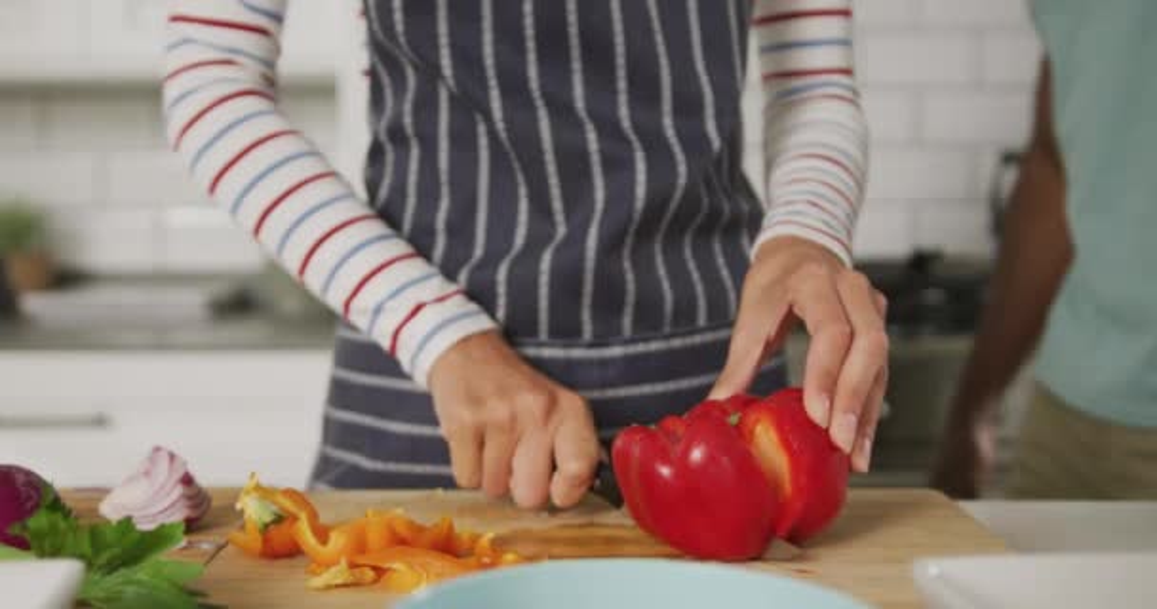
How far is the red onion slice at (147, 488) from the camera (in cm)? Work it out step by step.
Opposite edges: (110, 520), (177, 453)
Physical size: about 5.5 cm
Size in pixels = sqrt((177 - 110)^2 + (520 - 453)^2) = 95 px
Focal length: about 1290 px
Depth = focal length * physical size / size in pixels = 1290 * 5.5 / 95 = 74.7 cm
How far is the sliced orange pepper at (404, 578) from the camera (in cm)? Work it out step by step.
Opposite edges: (384, 573), (428, 584)
Physical size: about 2.2 cm
Size in pixels = sqrt((428 - 384)^2 + (584 - 573)^2) = 45 px
Depth = focal length * physical size / size in pixels = 1290 * 2.2 / 45 = 63.1 cm
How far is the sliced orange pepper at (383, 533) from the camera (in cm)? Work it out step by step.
Opposite edges: (380, 510), (380, 550)
Physical size: about 2.1 cm
Size in pixels = 550 - 510 = 40 px
Depth = focal length * physical size / size in pixels = 1290 * 2.1 / 40 = 67.7 cm
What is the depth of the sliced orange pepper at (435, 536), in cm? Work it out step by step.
Opposite edges: (419, 536), (454, 536)
Physical size: about 1.9 cm
Size in pixels = 454 - 419 = 35 px
Depth = focal length * physical size / size in pixels = 1290 * 1.9 / 35 = 70.0 cm
